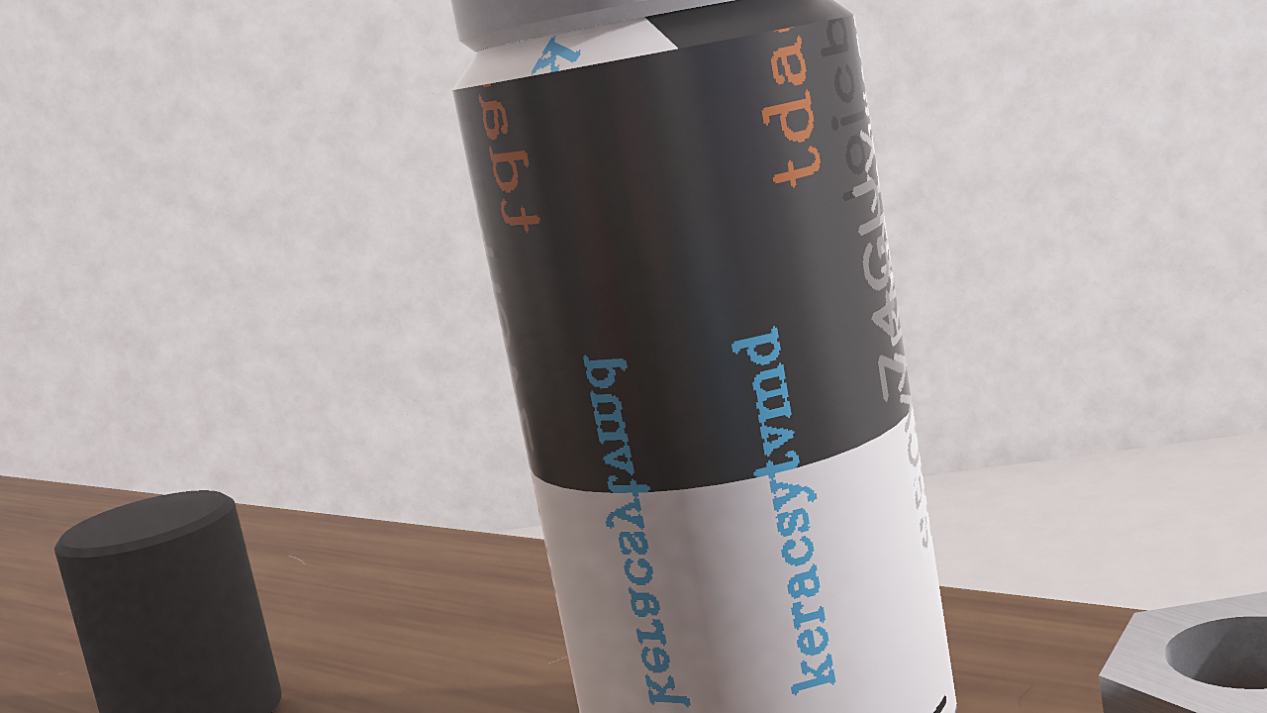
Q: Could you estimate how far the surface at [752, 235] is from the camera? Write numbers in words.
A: twenty centimetres
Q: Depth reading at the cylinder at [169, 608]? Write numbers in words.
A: twenty-nine centimetres
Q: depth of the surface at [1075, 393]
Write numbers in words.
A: three hundred fifteen centimetres
